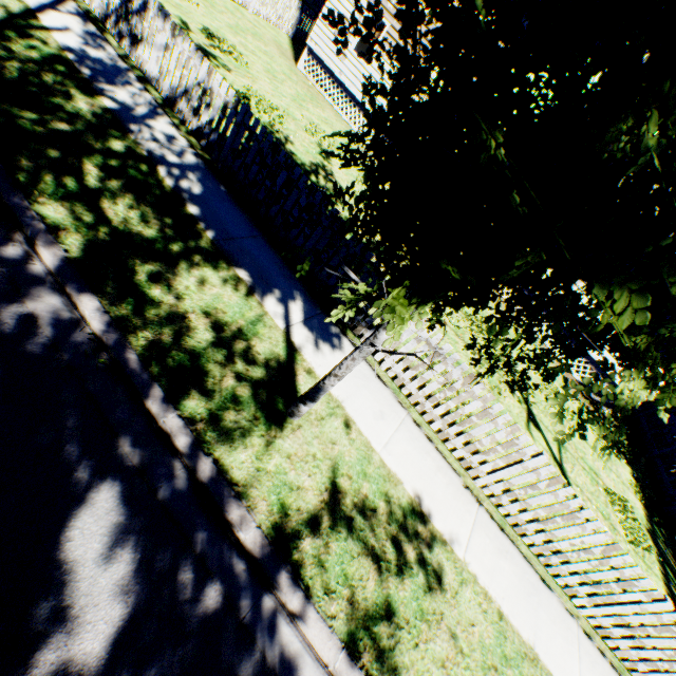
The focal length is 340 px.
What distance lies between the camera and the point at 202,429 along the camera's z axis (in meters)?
3.45

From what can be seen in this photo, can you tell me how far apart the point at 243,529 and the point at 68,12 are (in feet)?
31.8

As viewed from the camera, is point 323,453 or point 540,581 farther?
point 540,581

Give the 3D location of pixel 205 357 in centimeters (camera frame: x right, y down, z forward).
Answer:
(-155, 23, 395)

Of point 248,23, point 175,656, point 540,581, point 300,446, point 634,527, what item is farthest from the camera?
point 248,23

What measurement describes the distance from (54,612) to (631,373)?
4.17 meters

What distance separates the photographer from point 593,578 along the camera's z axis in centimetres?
516

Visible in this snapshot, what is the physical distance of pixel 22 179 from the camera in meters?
3.86

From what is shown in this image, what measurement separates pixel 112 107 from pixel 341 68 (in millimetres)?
12564

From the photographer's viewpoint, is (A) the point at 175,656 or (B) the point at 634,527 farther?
(B) the point at 634,527

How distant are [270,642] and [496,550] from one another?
3681 mm

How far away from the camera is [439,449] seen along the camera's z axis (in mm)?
5594

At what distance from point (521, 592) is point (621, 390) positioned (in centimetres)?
413

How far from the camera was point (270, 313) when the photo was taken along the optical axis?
5051 millimetres

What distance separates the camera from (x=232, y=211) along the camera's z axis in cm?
595

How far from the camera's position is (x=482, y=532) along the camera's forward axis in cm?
506

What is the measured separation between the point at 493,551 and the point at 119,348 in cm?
565

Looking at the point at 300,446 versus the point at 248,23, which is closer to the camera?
the point at 300,446

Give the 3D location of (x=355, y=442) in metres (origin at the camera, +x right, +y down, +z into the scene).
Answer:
(0.24, 1.41, 4.58)

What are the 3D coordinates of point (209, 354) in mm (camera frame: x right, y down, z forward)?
(-1520, 194, 4004)

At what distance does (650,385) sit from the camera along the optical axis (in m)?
2.04

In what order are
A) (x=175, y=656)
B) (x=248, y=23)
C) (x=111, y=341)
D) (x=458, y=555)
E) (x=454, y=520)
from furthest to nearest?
(x=248, y=23) > (x=454, y=520) > (x=458, y=555) > (x=111, y=341) > (x=175, y=656)

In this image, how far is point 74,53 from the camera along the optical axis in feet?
19.1
